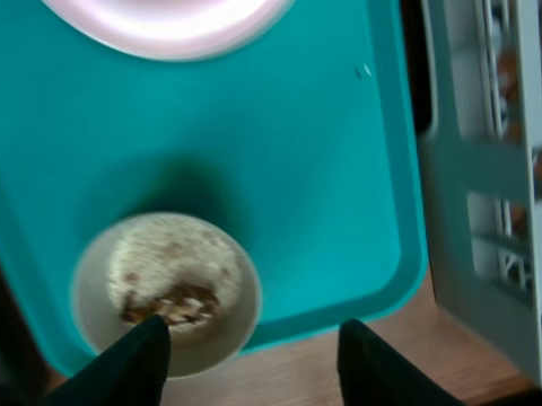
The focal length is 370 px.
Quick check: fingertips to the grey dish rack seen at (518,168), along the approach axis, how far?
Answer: The grey dish rack seen at (518,168) is 10.6 cm ahead.
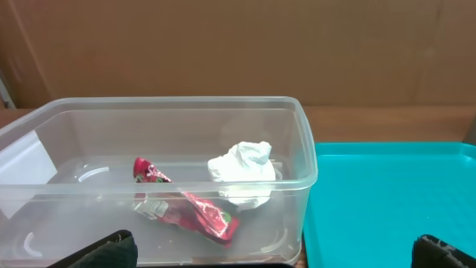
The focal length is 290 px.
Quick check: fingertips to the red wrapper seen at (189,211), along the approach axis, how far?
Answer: The red wrapper seen at (189,211) is 12.4 cm ahead.
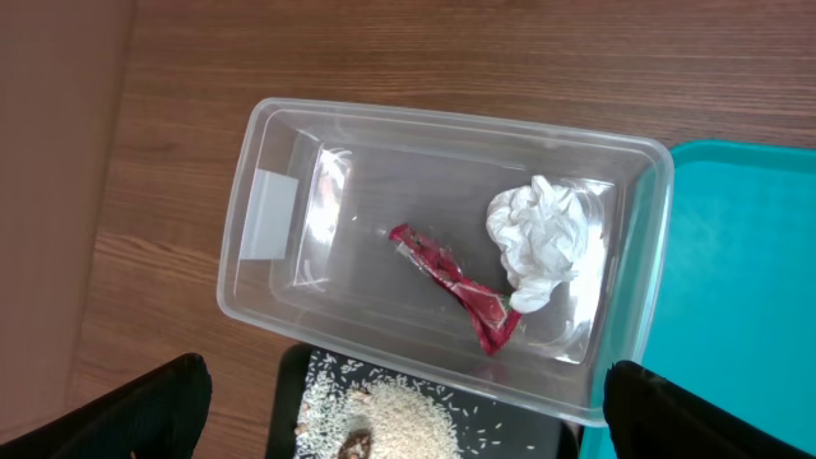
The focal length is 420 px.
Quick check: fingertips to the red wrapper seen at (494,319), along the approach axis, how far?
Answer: The red wrapper seen at (494,319) is 21.5 cm ahead.
